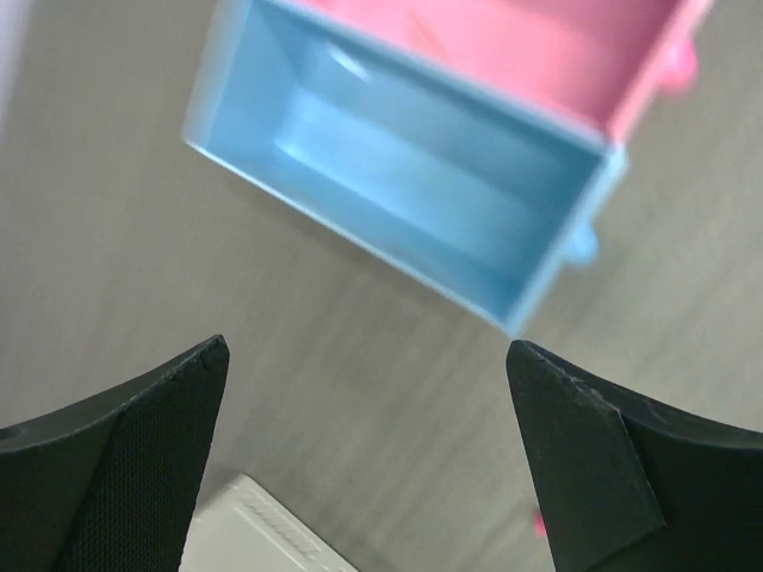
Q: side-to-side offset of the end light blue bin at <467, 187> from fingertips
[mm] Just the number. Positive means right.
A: 49
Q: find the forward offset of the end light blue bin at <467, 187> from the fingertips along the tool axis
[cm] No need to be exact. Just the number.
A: 11
